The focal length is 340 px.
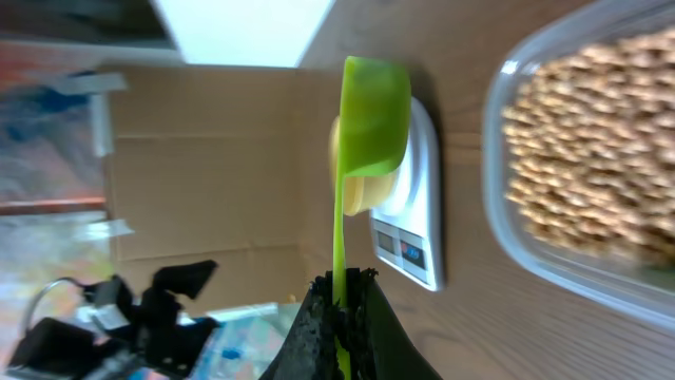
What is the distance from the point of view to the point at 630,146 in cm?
13.8

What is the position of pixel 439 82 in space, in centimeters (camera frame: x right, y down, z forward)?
(11.0, -11.1, 35.9)

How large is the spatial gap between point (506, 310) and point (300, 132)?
93.0 centimetres

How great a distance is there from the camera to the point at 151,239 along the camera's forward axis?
1.074 m

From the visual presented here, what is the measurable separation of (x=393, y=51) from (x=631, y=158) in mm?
361

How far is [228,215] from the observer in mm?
1129

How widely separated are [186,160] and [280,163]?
0.300m

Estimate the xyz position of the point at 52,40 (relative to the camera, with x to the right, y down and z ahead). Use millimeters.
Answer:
(-848, -443, 1019)

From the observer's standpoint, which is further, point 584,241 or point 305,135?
point 305,135

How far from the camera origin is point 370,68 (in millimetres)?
119

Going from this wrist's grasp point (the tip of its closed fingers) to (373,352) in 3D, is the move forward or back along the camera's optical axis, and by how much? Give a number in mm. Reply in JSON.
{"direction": "back", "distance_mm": 35}

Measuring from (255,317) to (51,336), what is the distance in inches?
33.03

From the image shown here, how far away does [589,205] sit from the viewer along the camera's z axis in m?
0.154

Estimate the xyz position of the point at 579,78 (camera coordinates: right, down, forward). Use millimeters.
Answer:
(110, -49, 151)

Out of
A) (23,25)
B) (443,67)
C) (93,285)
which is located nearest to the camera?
(443,67)

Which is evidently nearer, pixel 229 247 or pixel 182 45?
pixel 182 45

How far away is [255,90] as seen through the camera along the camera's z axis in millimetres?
1142

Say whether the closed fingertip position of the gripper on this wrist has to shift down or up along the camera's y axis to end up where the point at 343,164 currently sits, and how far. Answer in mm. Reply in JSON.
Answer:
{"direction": "up", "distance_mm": 43}

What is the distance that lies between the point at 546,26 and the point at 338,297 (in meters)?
0.248

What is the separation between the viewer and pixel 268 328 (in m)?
1.192

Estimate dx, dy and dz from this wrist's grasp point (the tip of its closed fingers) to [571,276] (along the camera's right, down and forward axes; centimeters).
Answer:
(10.3, 0.3, 5.2)

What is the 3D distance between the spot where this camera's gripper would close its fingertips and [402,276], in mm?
392

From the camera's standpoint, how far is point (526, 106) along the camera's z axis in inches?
6.80

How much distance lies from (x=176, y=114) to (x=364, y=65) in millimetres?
1110

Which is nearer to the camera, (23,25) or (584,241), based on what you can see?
(584,241)

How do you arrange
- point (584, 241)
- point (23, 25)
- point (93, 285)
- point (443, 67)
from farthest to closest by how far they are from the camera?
1. point (23, 25)
2. point (93, 285)
3. point (443, 67)
4. point (584, 241)

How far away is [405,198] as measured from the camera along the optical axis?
1.218 feet
